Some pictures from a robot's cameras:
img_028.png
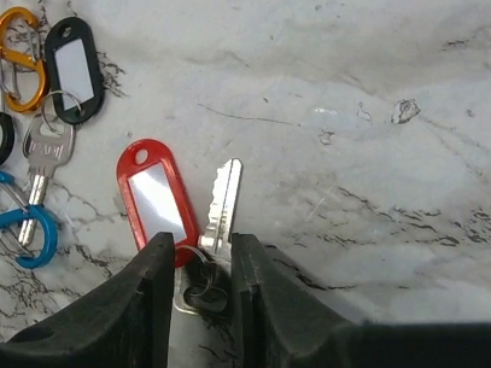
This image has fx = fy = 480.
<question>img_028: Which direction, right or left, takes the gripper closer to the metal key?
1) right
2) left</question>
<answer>2</answer>
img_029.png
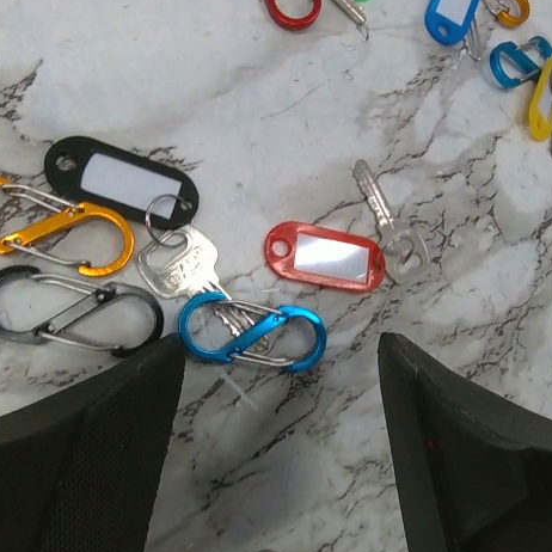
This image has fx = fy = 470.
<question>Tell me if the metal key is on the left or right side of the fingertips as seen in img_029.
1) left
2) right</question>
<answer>2</answer>
